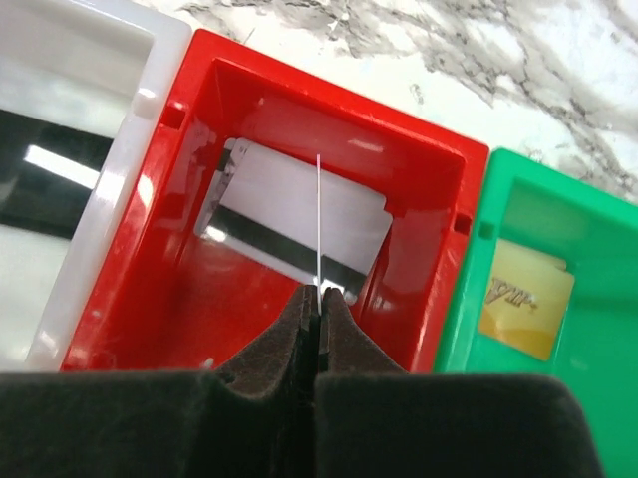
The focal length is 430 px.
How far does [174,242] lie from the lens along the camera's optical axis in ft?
0.624

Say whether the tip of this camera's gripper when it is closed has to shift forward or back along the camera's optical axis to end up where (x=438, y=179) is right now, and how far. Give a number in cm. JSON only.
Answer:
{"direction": "forward", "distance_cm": 3.9}

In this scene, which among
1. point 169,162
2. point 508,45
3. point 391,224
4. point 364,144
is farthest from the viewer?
point 508,45

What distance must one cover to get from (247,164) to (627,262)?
7.99 inches

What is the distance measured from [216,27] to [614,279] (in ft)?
0.835

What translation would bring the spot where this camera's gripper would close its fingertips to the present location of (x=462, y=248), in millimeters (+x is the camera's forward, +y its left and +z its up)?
(15, -54, 16)

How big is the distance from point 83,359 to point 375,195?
155 millimetres

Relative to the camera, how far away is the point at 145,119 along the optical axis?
15.0 cm

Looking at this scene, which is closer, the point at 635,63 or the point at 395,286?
the point at 395,286

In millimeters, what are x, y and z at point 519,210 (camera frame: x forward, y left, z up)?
(198, -94, 13)

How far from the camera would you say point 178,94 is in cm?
15.2

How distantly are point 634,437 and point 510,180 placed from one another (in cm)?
13.4

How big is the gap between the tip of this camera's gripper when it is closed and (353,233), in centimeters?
8.6

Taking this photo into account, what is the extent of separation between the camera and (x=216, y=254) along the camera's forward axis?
0.721 feet

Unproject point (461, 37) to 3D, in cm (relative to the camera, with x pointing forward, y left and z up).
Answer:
(26.0, -8.7, 12.4)

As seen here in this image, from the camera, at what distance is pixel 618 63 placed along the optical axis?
0.911 ft

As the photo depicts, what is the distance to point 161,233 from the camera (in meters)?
0.167

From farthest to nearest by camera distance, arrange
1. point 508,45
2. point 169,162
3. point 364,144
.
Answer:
1. point 508,45
2. point 364,144
3. point 169,162

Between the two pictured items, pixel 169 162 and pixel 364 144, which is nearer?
pixel 169 162

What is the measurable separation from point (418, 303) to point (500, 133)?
0.483 feet

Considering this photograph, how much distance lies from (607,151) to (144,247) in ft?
0.920

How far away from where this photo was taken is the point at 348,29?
0.249 metres

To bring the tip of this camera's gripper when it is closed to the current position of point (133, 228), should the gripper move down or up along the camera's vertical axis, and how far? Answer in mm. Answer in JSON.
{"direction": "up", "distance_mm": 23}

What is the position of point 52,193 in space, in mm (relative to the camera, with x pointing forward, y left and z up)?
(212, 128, 22)

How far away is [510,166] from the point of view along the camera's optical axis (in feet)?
0.553

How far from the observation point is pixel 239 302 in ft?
0.722

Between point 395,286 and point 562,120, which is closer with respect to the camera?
point 395,286
